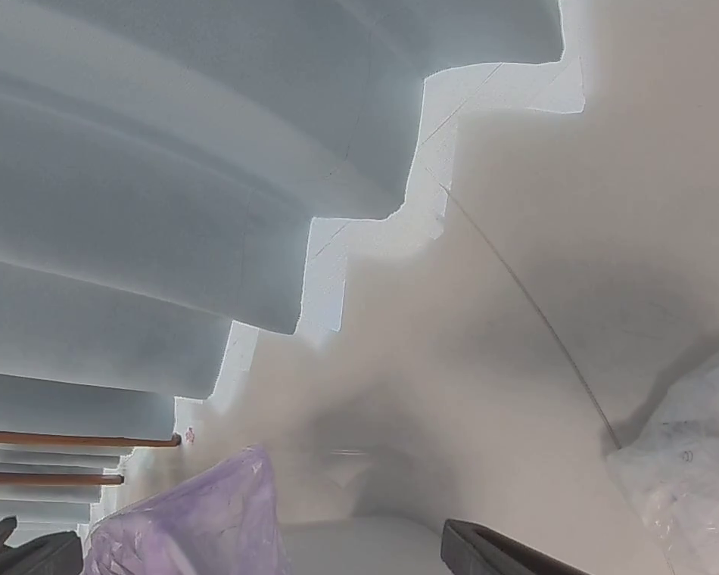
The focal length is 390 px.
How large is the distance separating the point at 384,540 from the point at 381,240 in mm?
292

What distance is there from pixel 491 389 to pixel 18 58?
0.42 m

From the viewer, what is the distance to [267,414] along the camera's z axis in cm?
48.1

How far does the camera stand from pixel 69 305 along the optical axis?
0.38 m

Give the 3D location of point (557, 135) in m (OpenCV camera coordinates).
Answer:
(0.172, -0.131, 0.326)

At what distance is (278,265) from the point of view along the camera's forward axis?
432 millimetres

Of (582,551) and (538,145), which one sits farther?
(538,145)

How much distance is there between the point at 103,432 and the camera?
1.656 ft

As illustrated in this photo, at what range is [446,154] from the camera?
40.2cm

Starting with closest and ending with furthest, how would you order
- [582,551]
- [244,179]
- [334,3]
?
[582,551] → [334,3] → [244,179]

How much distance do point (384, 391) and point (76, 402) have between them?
18.43 inches

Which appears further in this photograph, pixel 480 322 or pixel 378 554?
pixel 480 322

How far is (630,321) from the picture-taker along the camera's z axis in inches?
10.22

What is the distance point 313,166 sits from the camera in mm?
316

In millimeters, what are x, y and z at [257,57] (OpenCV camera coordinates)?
(-63, -162, 251)

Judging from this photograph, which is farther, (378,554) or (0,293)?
(0,293)

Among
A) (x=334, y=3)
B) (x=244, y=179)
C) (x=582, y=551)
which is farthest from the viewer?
(x=244, y=179)

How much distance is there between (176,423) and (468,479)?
52.8cm

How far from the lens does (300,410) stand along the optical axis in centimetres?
44.5

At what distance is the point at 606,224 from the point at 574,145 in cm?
7.5

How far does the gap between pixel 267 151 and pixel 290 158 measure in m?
0.02

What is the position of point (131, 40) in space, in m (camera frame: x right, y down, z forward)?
(-0.122, -0.149, 0.186)

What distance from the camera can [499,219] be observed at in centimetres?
34.8
